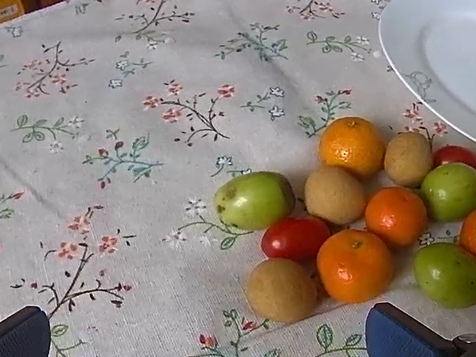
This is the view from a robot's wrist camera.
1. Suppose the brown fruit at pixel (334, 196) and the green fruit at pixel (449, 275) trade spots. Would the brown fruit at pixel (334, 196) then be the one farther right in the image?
Yes.
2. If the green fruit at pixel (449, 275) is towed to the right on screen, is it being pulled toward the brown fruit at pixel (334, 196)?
No.
